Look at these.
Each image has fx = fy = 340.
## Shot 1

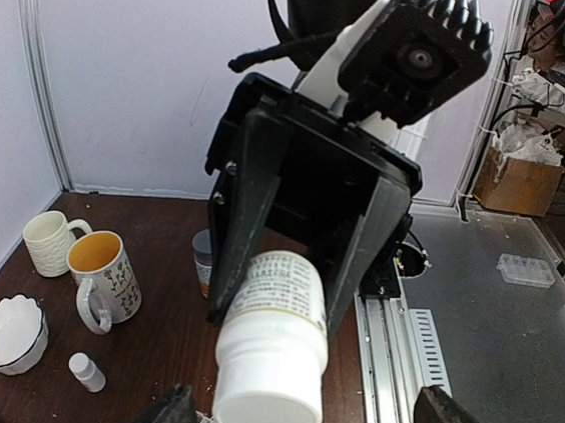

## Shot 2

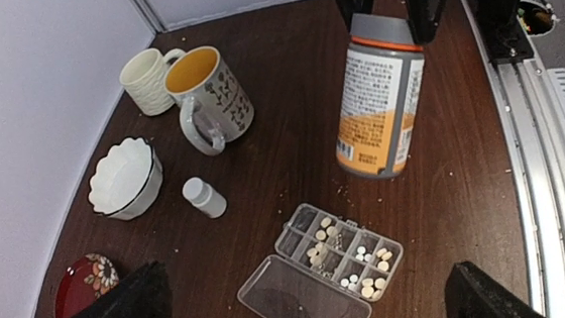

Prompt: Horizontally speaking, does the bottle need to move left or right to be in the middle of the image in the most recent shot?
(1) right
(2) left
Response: 2

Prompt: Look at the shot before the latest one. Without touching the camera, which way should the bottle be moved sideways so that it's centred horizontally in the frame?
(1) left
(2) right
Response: 2

